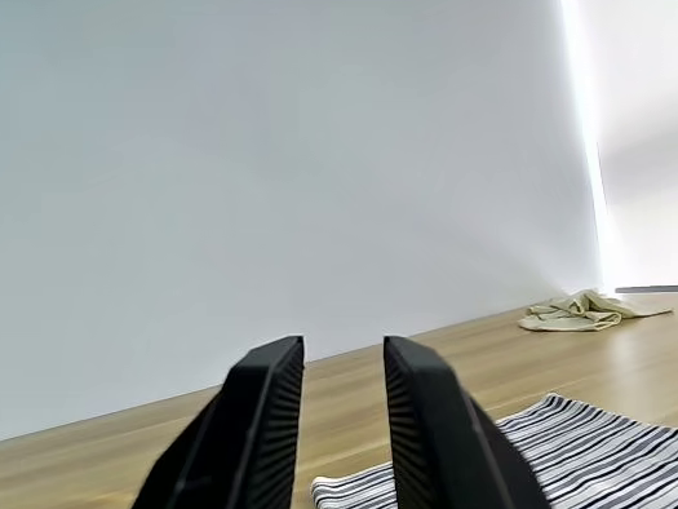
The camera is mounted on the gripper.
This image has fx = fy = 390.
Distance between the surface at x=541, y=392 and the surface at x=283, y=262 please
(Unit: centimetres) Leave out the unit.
47.1
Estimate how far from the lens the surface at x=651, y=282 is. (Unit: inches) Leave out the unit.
36.0
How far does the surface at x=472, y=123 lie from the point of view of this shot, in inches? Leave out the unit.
34.7
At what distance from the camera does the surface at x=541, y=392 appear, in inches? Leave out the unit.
16.9
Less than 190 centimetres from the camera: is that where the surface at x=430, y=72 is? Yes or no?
yes
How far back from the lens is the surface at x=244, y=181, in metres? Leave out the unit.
0.719
